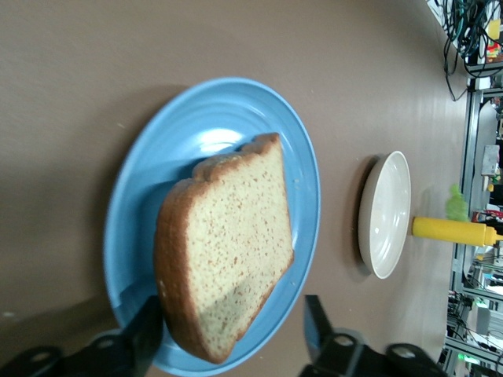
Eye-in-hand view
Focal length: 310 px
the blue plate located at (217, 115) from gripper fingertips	12.0cm
